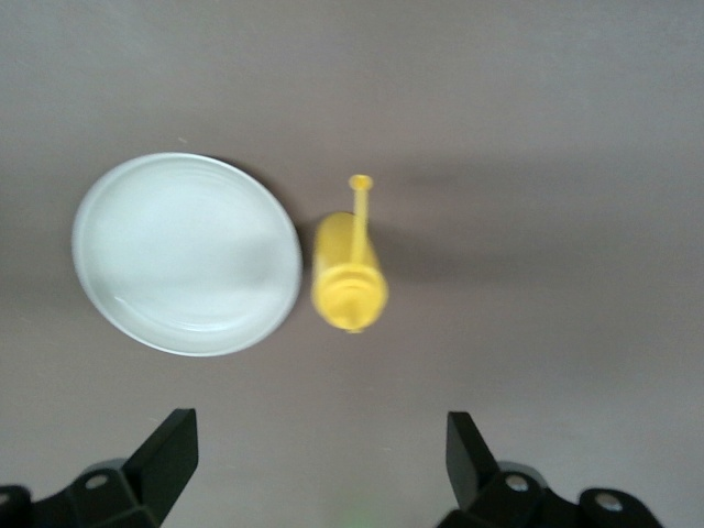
In this image, which is closer: point <242, 391> or point <164, 275>?
A) point <242, 391> B) point <164, 275>
-> B)
How far does point <249, 46> lie from the point of view of this shot?
A) 8 inches B) 14 inches
-> B)
How far is point <549, 480> from where the picture was taken?
A) 23 inches B) 39 inches
-> A)
Point <677, 95> — depth?
A) 16 inches B) 2 inches C) 4 inches D) 8 inches
-> A)
How far does point <164, 275> sit from point <677, 95>?
A) 20 inches B) 34 inches
-> A)
